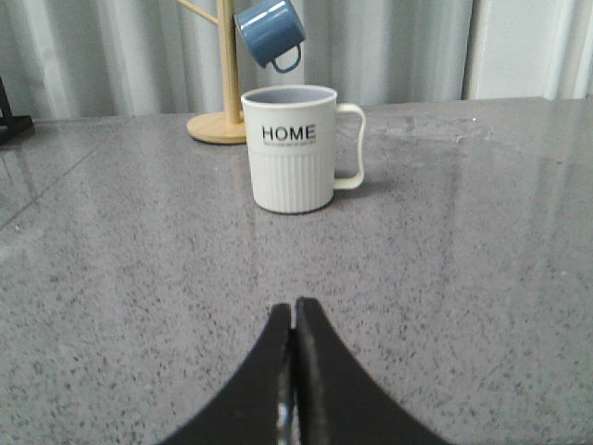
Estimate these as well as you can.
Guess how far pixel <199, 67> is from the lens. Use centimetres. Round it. ~75 centimetres
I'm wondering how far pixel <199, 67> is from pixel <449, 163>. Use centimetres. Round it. ~45 centimetres
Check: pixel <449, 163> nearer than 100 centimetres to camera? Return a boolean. true
